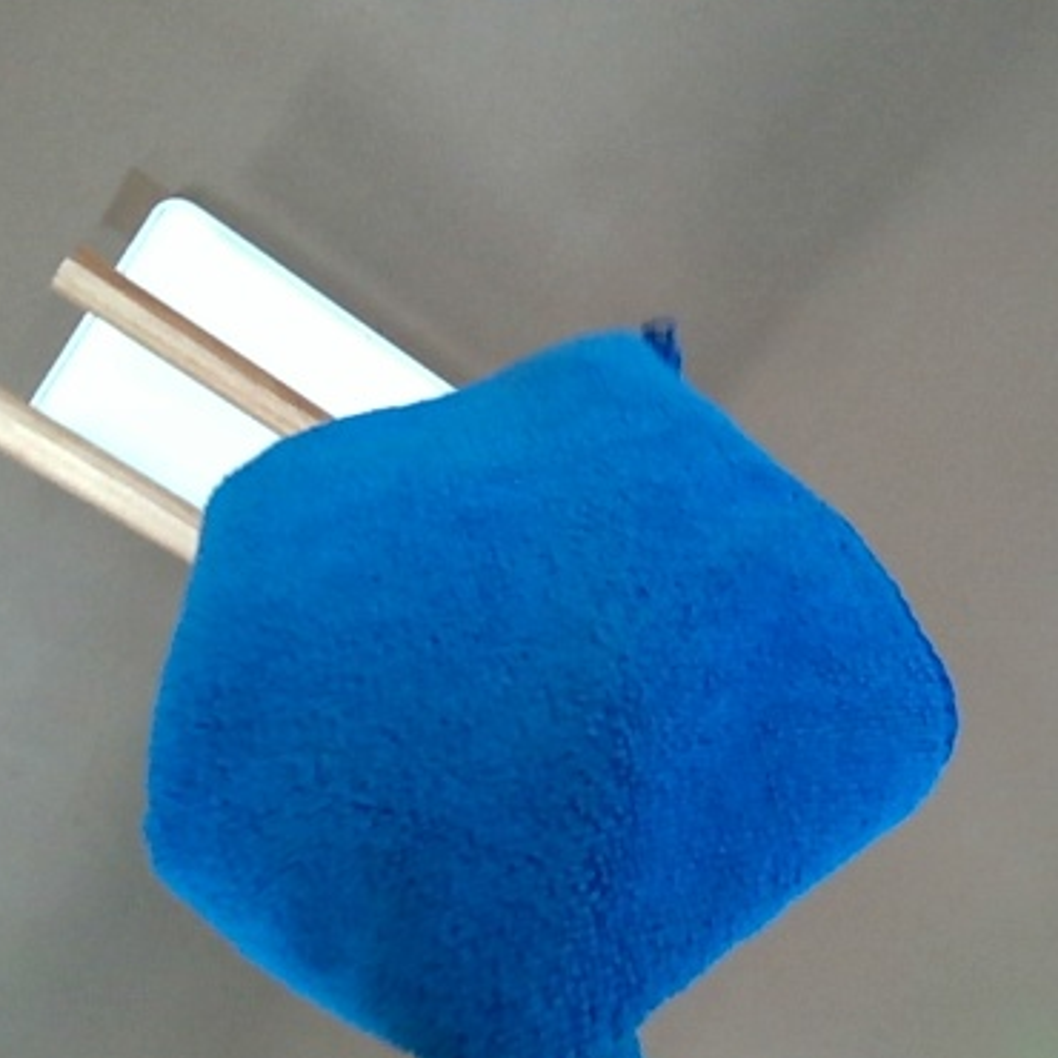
grip width for the blue towel at pixel (539, 684) (metres) = 0.106
depth reading for the blue towel at pixel (539, 684) (metres) = 0.145
